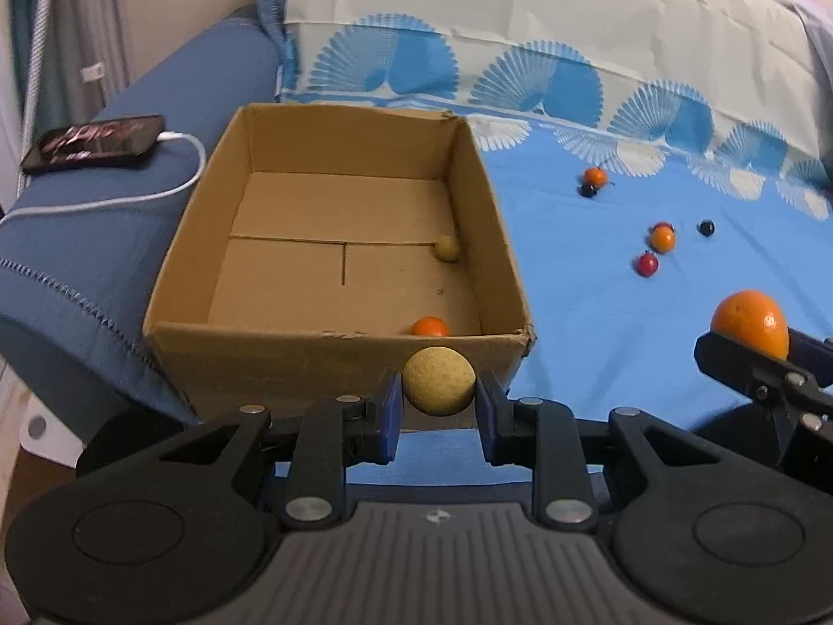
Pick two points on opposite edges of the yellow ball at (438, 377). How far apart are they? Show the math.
Actual size ~ 2.3 cm
Edge pixels: (438, 346), (438, 415)
Apparent size = 415 - 346 = 69 px
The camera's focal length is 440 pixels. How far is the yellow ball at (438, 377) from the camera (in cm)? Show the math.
Depth = focal length * actual size / apparent size = 440 * 2.3 / 69 = 14.7 cm
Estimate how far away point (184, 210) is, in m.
0.359
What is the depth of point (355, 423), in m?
0.101
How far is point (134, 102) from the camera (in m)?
0.408
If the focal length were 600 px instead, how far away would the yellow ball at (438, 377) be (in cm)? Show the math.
Depth = focal length * actual size / apparent size = 600 * 2.3 / 69 = 20.0 cm
